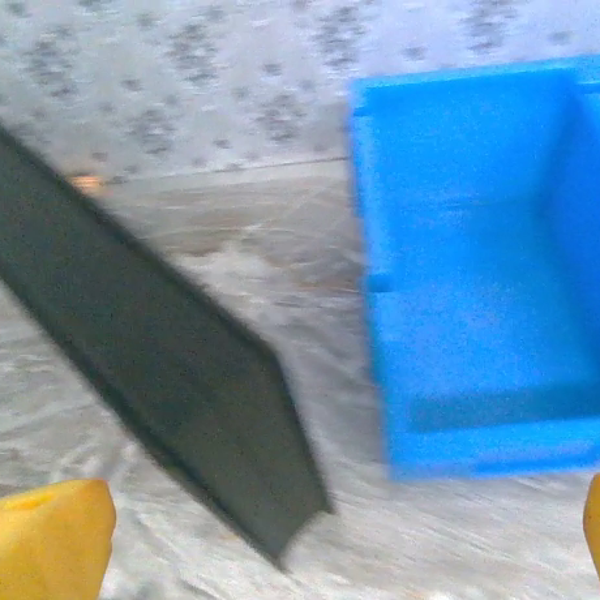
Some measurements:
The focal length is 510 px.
**Question:** To centre the blue bin at pixel (555,209) in the frame, would a right or left pan of the camera help?
**Answer:** Right.

**Question:** Where, right or left, would the blue bin at pixel (555,209) be in a left-right mirrored copy of the picture?
**Answer:** Left.

